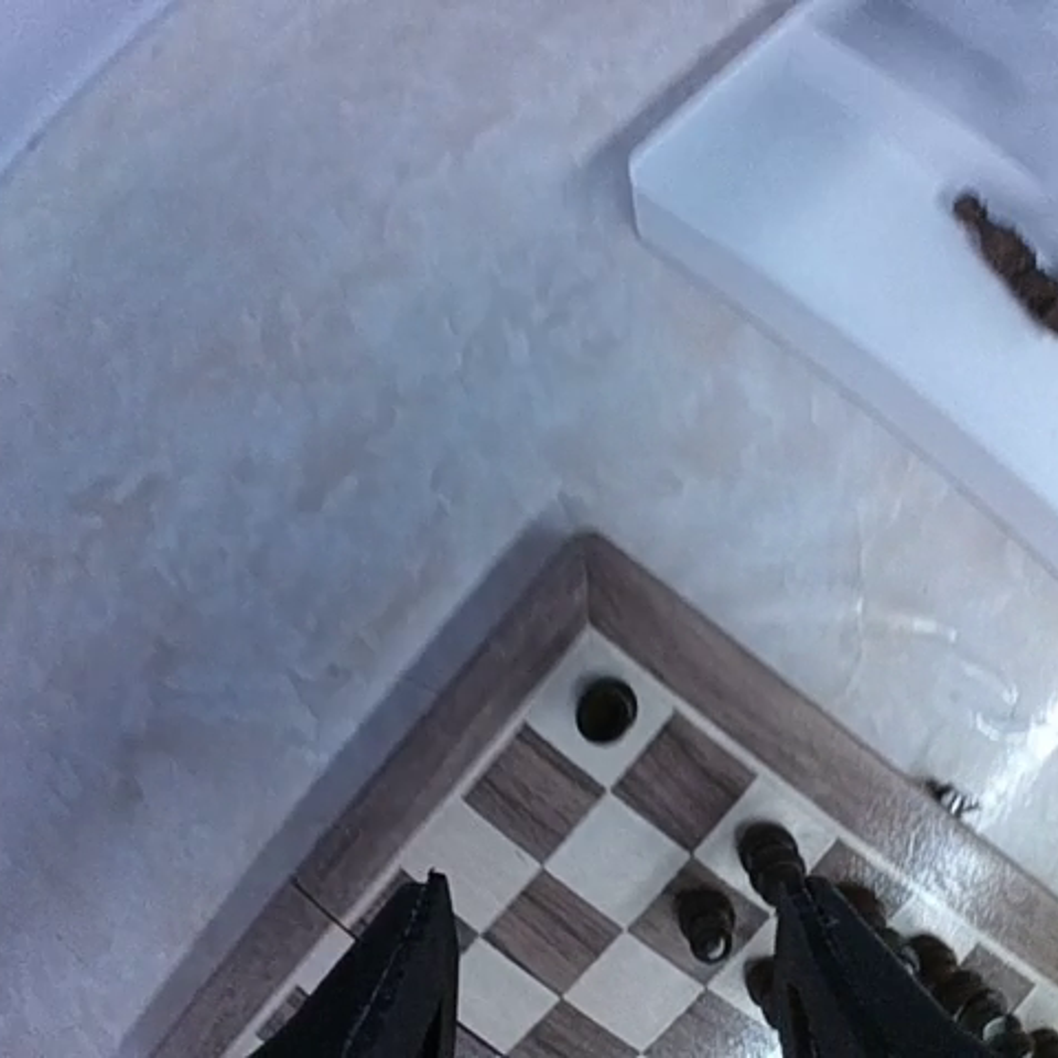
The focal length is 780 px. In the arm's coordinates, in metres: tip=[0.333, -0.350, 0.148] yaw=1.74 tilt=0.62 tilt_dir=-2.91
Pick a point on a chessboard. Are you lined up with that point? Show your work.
Chessboard: at (569, 838)
Where the gripper would land if lowered straight down: (634, 780)
Error right in the image ≈ -0.018 m
Error up in the image ≈ -0.017 m
Image right, in the arm's axes = (cos(yaw), sin(yaw)) = (cos(1.74), sin(1.74)) = (-0.168, 0.986)
Image up, in the arm's axes = (-sin(yaw), cos(yaw)) = (-0.986, -0.168)
Move = error right * image right + error up * image up = -0.018 * (-0.168, 0.986) + (-0.017) * (-0.986, -0.168) = (0.020, -0.015) m
Goal = tip + move = (0.333, -0.350) + (0.020, -0.015) = (0.353, -0.365) m
Distance to move = sqrt(0.020^2 + (-0.015)^2) = 0.025 m
Lined up (within 0.02 m)? 0.025 >= 0.02, so no
